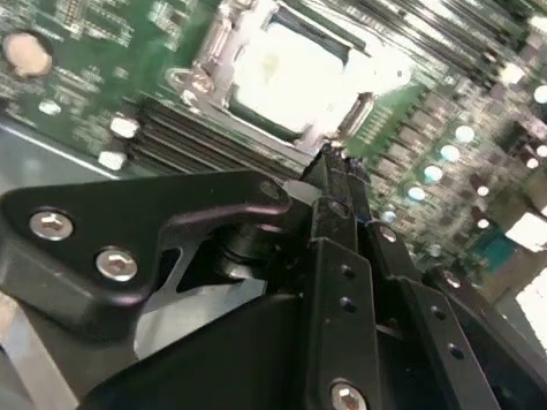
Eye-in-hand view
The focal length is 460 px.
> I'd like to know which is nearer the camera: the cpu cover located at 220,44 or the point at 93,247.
The point at 93,247 is nearer the lens.
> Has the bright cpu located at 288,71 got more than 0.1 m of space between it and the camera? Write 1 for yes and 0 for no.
1
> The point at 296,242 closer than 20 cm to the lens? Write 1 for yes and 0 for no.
1
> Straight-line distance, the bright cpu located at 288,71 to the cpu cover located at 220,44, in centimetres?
Approximately 3.4 cm.
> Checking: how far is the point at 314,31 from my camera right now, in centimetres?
20.9 cm, roughly.
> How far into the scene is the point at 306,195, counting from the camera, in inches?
Roughly 5.1 in.
